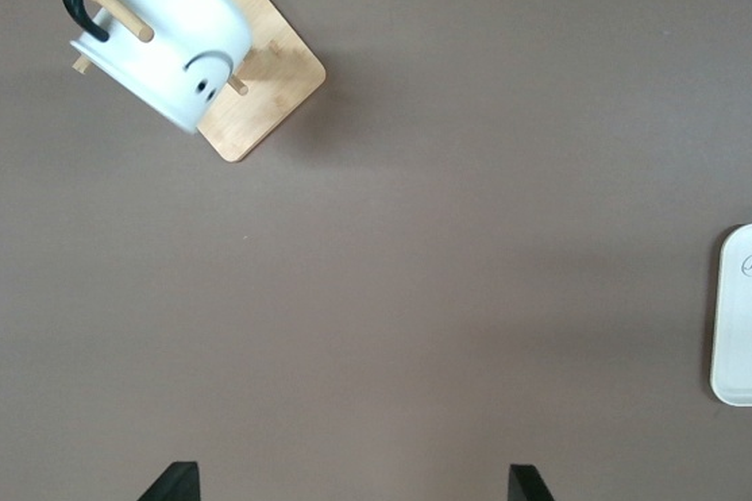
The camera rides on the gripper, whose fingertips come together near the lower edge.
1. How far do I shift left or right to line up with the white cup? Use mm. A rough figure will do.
left 128
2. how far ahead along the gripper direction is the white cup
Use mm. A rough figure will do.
200
